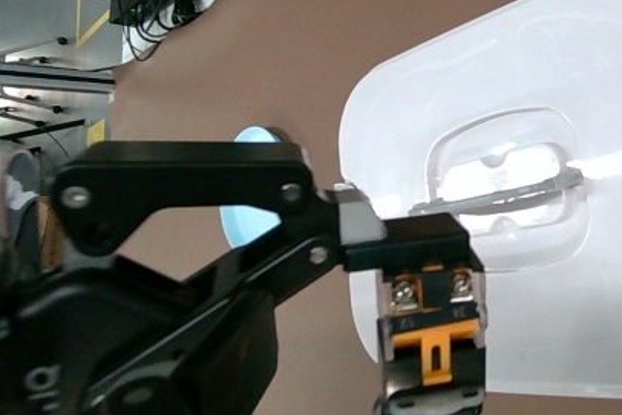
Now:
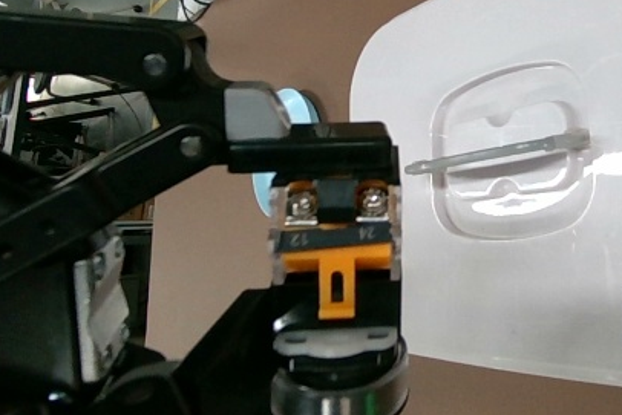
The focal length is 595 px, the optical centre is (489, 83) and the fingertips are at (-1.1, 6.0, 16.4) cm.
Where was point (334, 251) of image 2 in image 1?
[433, 329]
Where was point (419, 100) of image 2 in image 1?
[411, 144]
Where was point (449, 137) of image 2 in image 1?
[444, 178]
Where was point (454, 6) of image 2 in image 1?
[439, 55]
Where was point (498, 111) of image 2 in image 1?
[492, 152]
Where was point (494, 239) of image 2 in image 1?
[497, 272]
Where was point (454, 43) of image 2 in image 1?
[443, 91]
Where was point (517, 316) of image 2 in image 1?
[524, 341]
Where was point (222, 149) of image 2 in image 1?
[340, 253]
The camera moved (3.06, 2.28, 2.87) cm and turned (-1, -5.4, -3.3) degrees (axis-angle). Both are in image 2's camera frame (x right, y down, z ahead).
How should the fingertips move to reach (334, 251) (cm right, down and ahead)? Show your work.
Same point in image 1: (433, 329)
Lens distortion: small
Corrected for the turn = (433, 329) rotated by (1, 5.4, 3.3) degrees = (476, 314)
Shift in x = 476 - 334 = 142 px
Pixels from centre = 476 - 489 = -13 px
Depth = (focal length · move right - pixels from centre · move ahead) / shift = (595 · 3.06 - (-13) · 2.87) / 142 = (1820.7 - (-37.31)) / 142 = 1858.01 / 142 = 13.1 cm
Right of the camera = (x - centre x) · depth / focal length = (334 - 489) · 13.1 / 595 = -3.4 cm
Down from the camera = (y - centre y) · depth / focal length = (251 - 83) · 13.1 / 595 = 3.7 cm
Offset = (right, down, depth) - fingertips = (-3.4, 3.7, 13.1) - (-1.1, 6.0, 16.4) = (-2.3, -2.3, -3.3) cm
If I closed now, would that point be between the fingertips? no
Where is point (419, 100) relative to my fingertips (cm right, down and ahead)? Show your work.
Same point in image 1: (411, 144)
Lens distortion: small
Corrected for the turn = (411, 144) rotated by (1, 5.4, 3.3) degrees = (465, 130)
Shift in x = 465 - 419 = 46 px
Pixels from centre = 465 - 489 = -24 px
Depth = (focal length · move right - pixels from centre · move ahead) / shift = (595 · 3.06 - (-24) · 2.87) / 46 = (1820.7 - (-68.88)) / 46 = 1889.58 / 46 = 41.1 cm
Right of the camera = (x - centre x) · depth / focal length = (419 - 489) · 41.1 / 595 = -4.8 cm
Down from the camera = (y - centre y) · depth / focal length = (100 - 83) · 41.1 / 595 = 1.2 cm
Offset = (right, down, depth) - fingertips = (-4.8, 1.2, 41.1) - (-1.1, 6.0, 16.4) = (-3.7, -4.8, 24.7) cm
If I closed now, would that point be between the fingertips? no
